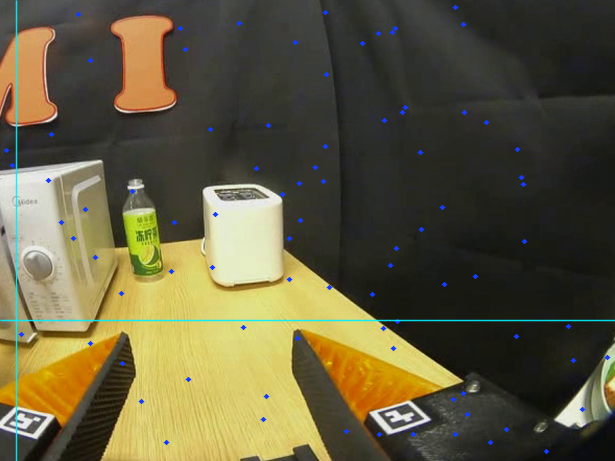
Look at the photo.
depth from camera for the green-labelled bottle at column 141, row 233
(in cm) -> about 52.1 centimeters
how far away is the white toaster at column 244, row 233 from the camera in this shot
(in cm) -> about 50.3 centimeters
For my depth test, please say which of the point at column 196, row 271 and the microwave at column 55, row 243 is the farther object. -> the point at column 196, row 271
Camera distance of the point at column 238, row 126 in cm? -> about 81.6 centimeters
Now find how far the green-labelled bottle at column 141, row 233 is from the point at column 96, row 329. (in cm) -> about 21.4 centimeters
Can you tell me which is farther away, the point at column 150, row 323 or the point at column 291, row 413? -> the point at column 150, row 323
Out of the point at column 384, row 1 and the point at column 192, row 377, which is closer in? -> the point at column 192, row 377
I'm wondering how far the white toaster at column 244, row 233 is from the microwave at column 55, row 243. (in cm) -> about 27.6 centimeters
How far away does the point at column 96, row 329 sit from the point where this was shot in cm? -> about 37.7 centimeters
